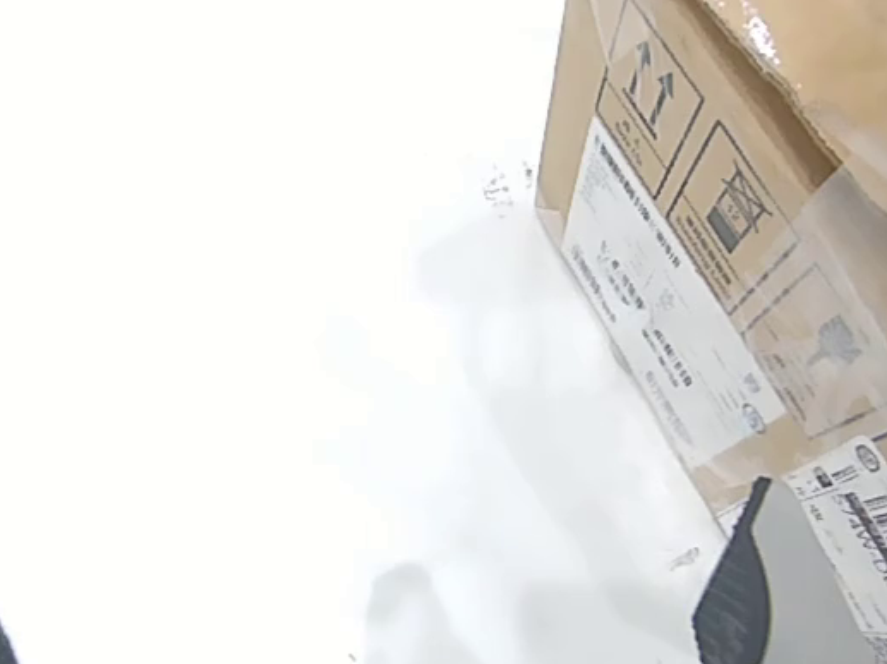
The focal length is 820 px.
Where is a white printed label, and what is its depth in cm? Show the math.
Pixel: (705, 385)
Opposite edges: (578, 184), (738, 440)
Size in pixels = √((738 - 578)² + (440 - 184)²) = 302 px
Actual size ≈ 9.9 cm
Distance = focal length · actual size / size in pixels = 820 · 9.9 / 302 = 26.9 cm
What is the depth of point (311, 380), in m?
0.34
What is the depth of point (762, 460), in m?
0.25
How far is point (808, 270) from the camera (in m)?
0.18
